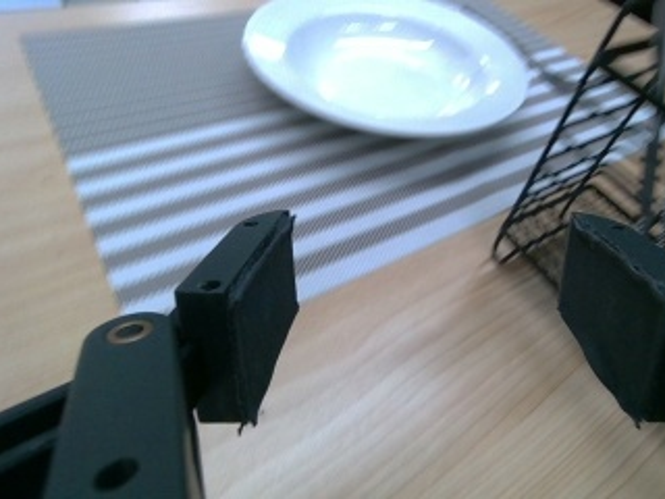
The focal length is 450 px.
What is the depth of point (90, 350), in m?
0.066
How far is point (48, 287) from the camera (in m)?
0.209
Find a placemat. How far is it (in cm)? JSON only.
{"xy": [194, 152], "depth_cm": 28.0}
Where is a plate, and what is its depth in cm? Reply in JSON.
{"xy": [393, 67], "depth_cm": 37.1}
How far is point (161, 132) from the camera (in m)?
0.287
